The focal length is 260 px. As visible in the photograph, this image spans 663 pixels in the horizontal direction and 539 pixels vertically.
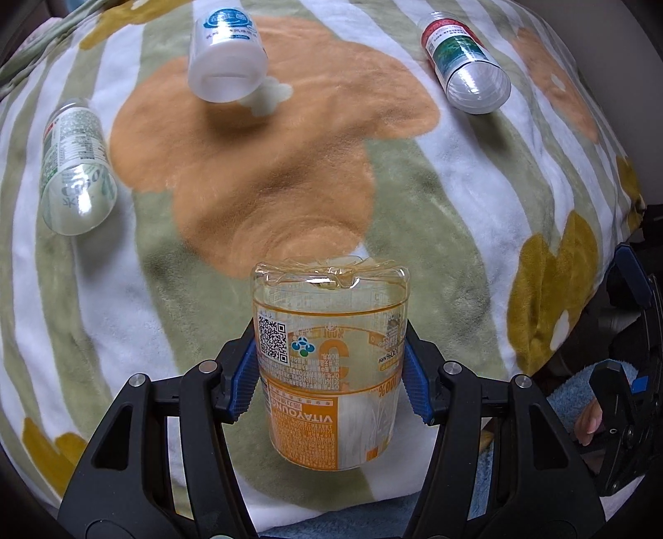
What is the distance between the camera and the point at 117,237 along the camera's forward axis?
0.127 meters

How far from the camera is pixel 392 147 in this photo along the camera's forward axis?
16.6 centimetres

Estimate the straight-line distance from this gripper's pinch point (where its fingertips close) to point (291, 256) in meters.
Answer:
0.043

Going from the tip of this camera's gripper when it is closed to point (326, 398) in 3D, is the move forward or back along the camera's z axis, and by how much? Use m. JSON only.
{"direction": "back", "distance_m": 0.061}

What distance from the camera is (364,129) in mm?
166

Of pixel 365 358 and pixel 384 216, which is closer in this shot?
pixel 365 358

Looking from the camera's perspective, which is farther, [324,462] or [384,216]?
[384,216]

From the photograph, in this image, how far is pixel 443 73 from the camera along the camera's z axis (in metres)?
0.158

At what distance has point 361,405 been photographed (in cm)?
7.2

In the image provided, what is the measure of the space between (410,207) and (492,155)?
0.107 m

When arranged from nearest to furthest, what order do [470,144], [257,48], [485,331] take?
[257,48] → [485,331] → [470,144]

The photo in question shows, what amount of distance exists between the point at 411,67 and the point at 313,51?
0.094m

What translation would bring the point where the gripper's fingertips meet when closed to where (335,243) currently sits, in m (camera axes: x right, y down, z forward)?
(0.002, -0.041, 0.020)

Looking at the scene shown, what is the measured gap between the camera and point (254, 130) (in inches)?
6.30

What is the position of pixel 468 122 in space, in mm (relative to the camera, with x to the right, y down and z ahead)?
(121, -116, 181)

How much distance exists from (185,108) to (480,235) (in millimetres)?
244

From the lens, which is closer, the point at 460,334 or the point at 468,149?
the point at 460,334

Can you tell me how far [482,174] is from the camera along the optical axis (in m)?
0.171

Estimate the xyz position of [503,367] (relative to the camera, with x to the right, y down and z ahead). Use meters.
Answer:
(0.135, 0.090, 0.154)

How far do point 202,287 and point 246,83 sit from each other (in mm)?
147

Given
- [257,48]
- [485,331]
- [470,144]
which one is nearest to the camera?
[257,48]

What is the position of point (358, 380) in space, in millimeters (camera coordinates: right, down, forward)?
(8, 39, 72)

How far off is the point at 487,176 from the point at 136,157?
27.5cm

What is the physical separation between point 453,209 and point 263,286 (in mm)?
141

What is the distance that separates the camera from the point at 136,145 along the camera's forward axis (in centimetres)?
14.3

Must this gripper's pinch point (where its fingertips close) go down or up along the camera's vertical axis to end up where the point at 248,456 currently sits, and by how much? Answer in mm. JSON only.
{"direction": "down", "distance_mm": 93}

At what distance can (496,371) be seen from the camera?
153 millimetres
